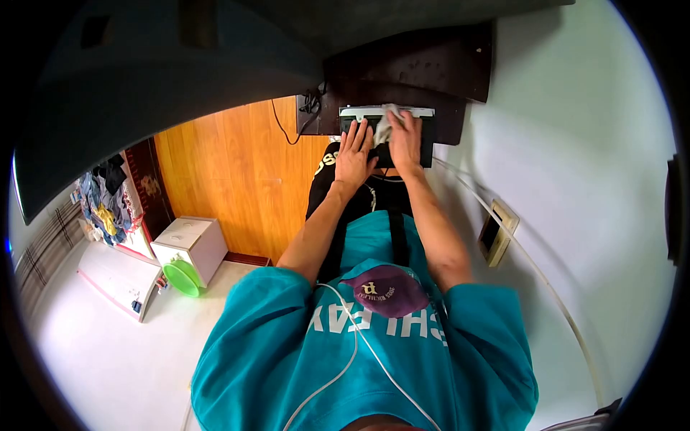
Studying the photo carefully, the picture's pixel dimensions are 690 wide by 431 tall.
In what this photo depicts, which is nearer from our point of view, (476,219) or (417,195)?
(417,195)

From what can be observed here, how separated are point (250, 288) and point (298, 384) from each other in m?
0.173

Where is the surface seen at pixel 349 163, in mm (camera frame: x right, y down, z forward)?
(8, -112, 512)

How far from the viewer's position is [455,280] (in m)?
0.299

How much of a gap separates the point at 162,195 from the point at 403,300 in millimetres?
1884

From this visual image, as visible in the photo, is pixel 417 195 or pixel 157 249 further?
pixel 157 249

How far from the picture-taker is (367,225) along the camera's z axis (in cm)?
47.2

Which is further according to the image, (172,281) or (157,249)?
(172,281)

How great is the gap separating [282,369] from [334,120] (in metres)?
0.569

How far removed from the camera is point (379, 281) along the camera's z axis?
300 mm

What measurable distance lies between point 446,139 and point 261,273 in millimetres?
580

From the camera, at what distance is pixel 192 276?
1164 millimetres

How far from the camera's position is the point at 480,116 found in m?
0.471

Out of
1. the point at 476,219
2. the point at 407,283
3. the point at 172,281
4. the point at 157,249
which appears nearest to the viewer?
the point at 407,283

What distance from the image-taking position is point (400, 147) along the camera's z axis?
0.473 metres

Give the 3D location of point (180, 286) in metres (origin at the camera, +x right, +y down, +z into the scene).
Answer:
(-1.285, 0.587, 1.286)

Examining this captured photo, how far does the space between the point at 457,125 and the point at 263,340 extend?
68.0 centimetres

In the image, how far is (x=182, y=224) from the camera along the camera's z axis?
1376 mm

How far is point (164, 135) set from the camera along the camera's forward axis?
1153 mm

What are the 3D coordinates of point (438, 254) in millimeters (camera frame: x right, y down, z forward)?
(155, 72, 342)

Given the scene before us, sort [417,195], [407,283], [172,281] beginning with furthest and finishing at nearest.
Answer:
1. [172,281]
2. [417,195]
3. [407,283]

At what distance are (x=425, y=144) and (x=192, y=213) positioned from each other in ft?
5.833

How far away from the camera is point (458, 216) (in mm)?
614
